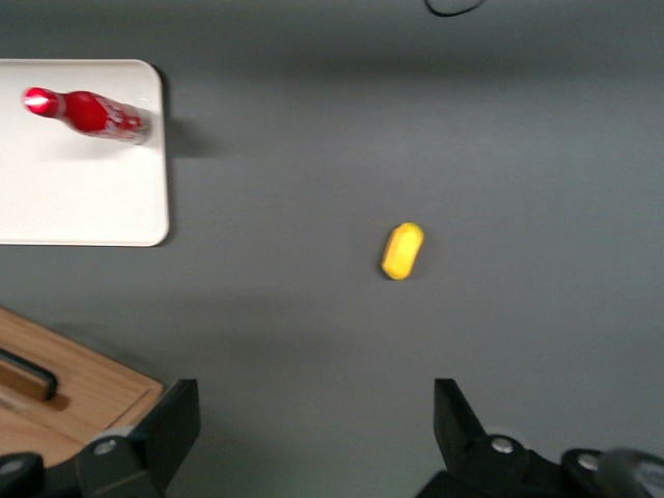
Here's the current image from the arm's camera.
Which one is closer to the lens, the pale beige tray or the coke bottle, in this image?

the coke bottle

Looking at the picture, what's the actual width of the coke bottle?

5.0 centimeters

